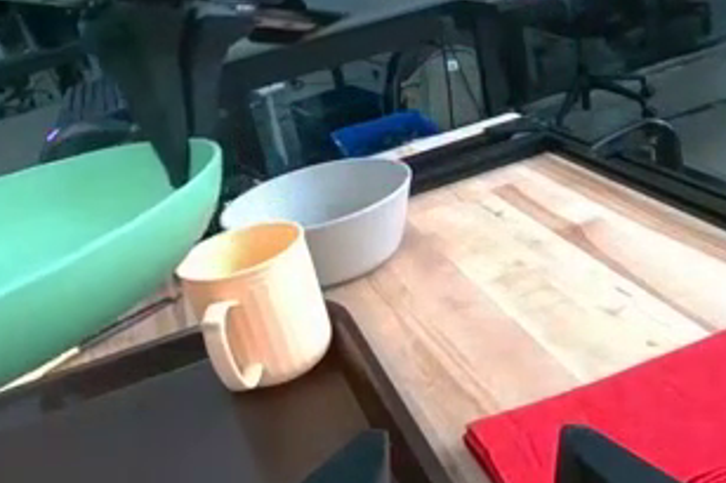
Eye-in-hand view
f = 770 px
**Question:** What would you say the width of the beige cup at pixel (253, 293) is?
A: 8.1 cm
B: 5.1 cm
**Answer:** A

**Question:** Of the beige cup at pixel (253, 293) and the bowl at pixel (342, 184), which has the smaller depth?
A: the beige cup
B: the bowl
**Answer:** A

